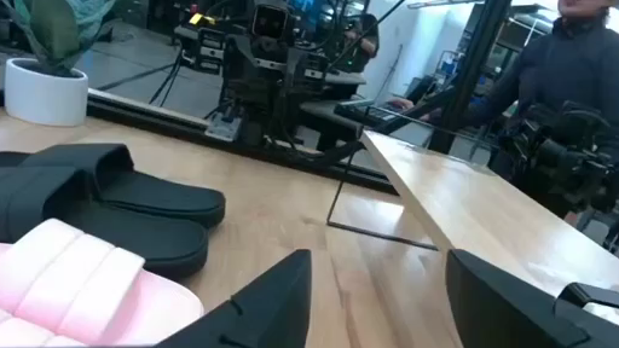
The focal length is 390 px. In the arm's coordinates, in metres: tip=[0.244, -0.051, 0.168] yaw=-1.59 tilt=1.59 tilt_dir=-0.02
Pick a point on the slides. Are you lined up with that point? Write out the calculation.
Slides: pixel (61, 289)
Spot straight below the gripper: below the image
Offset right in the image ~ -0.151 m
Offset up in the image ~ 0.105 m
Image right, in the arm's axes = (cos(yaw), sin(yaw)) = (cos(-1.59), sin(-1.59)) = (-0.019, -1.000)
Image up, in the arm's axes = (-sin(yaw), cos(yaw)) = (1.000, -0.019)
Move = offset right * image right + offset up * image up = -0.151 * (-0.019, -1.000) + 0.105 * (1.000, -0.019) = (0.108, 0.149) m
Target = tip + move = (0.244, -0.051) + (0.108, 0.149) = (0.352, 0.098) m
Length of the move = sqrt(0.108**2 + 0.149**2) = 0.184 m
Lined up (within 0.02 m)? 0.184 >= 0.02, so no
